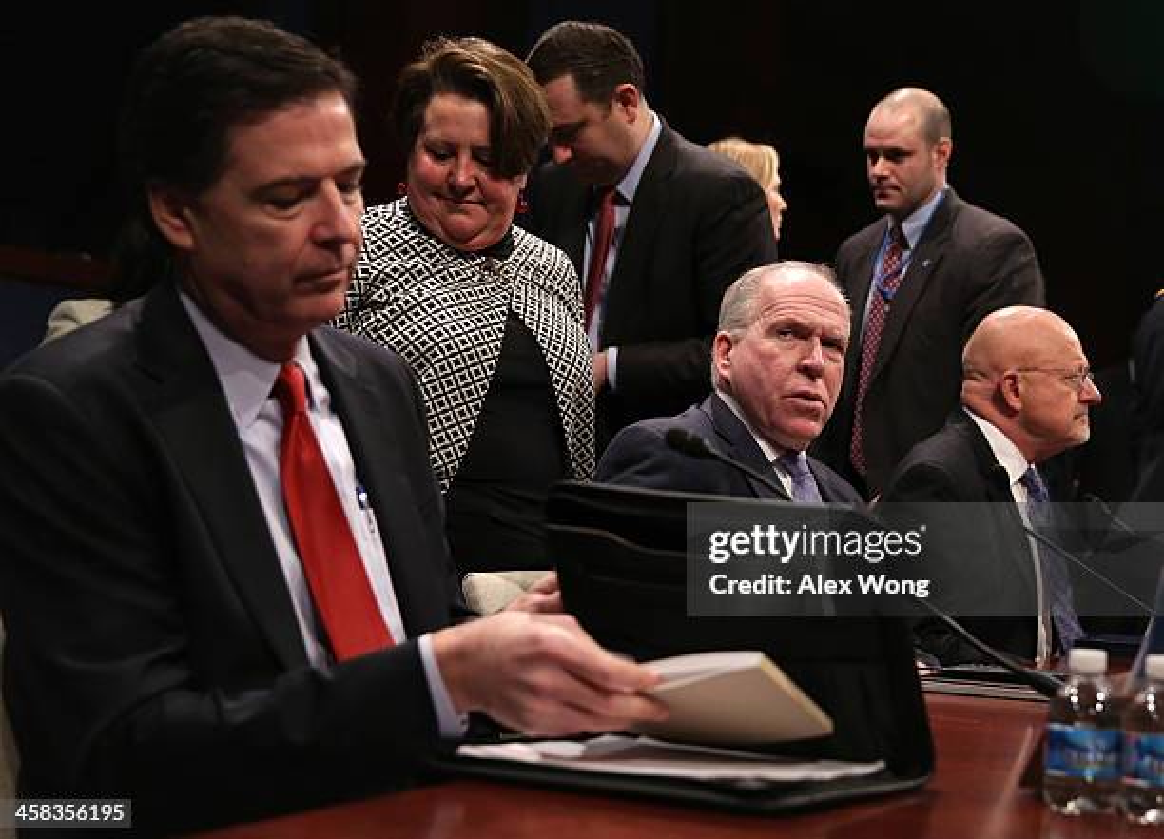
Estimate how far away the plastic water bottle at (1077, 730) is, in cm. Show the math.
Edge pixels: (1081, 647), (1081, 814)
Physical span: about 14.7 cm
Span in pixels = 814 - 647 = 167 px
Focal length: about 1880 px
Depth = focal length * physical span / span in pixels = 1880 * 14.7 / 167 = 165.5 cm
